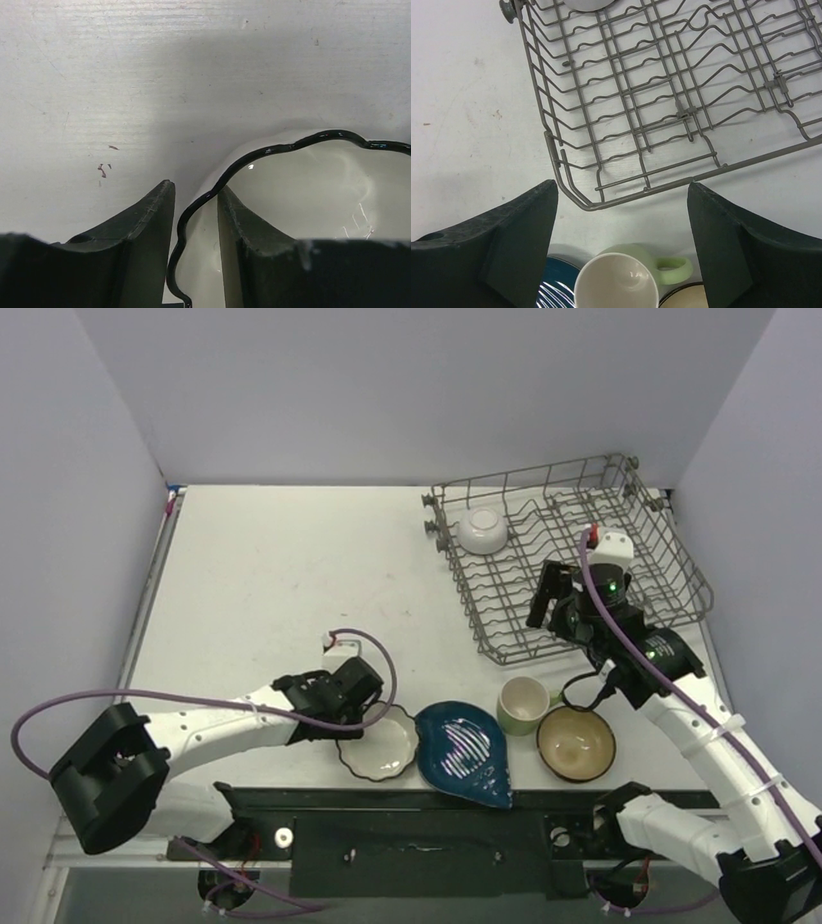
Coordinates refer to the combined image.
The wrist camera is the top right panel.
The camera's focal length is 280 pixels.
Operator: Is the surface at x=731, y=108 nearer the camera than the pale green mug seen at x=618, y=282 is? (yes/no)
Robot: No.
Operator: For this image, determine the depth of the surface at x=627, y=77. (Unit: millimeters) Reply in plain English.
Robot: The depth of the surface at x=627, y=77 is 388 millimeters.
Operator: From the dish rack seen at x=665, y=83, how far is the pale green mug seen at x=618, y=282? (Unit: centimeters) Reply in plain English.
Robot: Measured in 3D, the distance from the dish rack seen at x=665, y=83 to the pale green mug seen at x=618, y=282 is 25.9 centimeters.
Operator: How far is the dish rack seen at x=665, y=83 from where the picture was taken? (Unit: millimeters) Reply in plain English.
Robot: The depth of the dish rack seen at x=665, y=83 is 381 millimeters.
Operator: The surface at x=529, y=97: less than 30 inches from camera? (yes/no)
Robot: Yes.
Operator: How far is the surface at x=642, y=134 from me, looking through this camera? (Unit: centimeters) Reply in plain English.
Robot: From where the picture was taken, the surface at x=642, y=134 is about 37.4 centimeters away.
